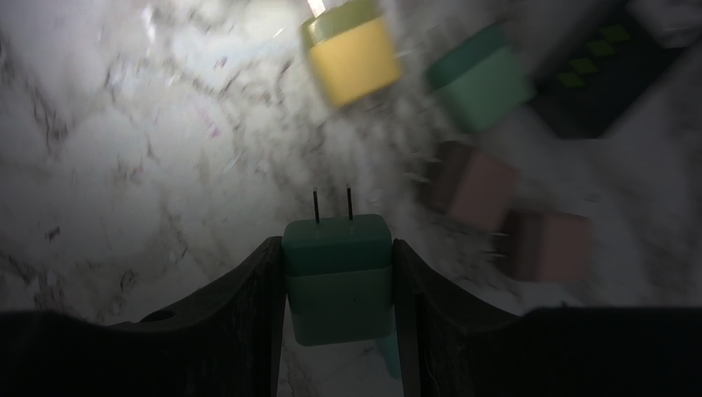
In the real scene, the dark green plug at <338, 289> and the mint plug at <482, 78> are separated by 133 mm, point to point.
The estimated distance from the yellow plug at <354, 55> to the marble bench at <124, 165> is 142 mm.
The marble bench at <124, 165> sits 201 mm from the camera.
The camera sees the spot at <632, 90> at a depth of 187 mm.
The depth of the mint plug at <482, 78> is 187 mm.
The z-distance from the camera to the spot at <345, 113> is 209 mm.
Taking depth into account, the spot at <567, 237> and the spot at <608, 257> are 60 mm apart.
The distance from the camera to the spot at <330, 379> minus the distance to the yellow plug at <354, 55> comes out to 48 mm.
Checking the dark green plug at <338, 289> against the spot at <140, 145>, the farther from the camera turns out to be the spot at <140, 145>.
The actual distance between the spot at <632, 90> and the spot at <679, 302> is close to 162 mm.
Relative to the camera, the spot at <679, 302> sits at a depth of 246 mm.
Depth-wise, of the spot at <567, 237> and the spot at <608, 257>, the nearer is the spot at <567, 237>.
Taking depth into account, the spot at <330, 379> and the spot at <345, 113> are 166 mm apart.
